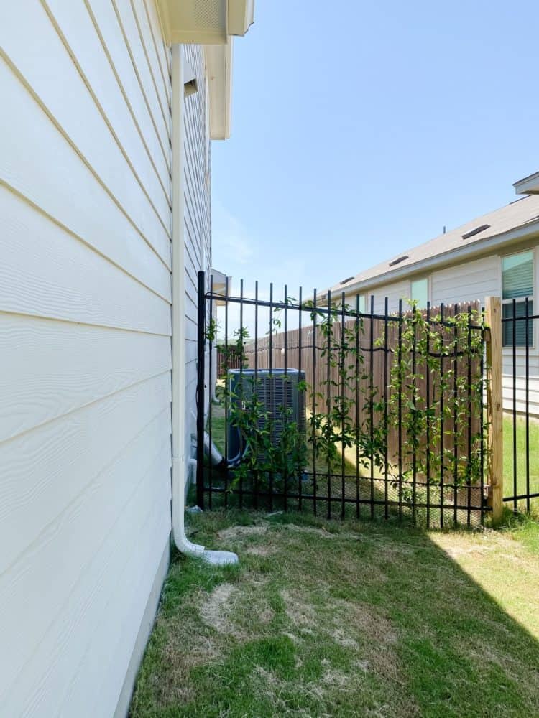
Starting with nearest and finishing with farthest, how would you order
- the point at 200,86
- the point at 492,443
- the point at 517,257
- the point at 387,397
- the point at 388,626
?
the point at 388,626, the point at 492,443, the point at 387,397, the point at 200,86, the point at 517,257

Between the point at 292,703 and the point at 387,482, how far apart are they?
6.67 feet

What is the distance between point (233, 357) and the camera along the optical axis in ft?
11.7

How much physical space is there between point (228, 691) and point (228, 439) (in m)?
2.59

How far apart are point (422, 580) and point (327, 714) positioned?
1192 millimetres

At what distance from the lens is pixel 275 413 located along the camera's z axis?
12.7 ft

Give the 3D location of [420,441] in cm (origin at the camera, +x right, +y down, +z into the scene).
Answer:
(136, 75, 361)

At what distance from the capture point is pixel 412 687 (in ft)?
5.30

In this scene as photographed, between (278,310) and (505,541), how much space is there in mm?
2484

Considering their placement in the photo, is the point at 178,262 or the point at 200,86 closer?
the point at 178,262

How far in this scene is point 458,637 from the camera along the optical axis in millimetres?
1938

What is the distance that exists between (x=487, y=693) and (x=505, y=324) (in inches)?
263

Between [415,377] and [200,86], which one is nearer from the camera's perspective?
[415,377]

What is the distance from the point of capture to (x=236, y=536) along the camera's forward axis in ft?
9.50

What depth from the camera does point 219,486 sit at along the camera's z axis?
395cm

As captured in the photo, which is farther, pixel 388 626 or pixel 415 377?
pixel 415 377

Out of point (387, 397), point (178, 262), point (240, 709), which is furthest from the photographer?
point (387, 397)

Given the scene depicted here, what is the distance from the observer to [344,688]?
159 centimetres

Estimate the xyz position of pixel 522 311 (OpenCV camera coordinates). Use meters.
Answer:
(4.20, -0.78, 6.66)

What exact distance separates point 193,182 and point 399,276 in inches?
267

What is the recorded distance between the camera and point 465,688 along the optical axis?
164 centimetres

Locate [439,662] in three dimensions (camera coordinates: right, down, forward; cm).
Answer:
(75, 133, 176)

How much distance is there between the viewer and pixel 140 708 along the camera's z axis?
145 centimetres
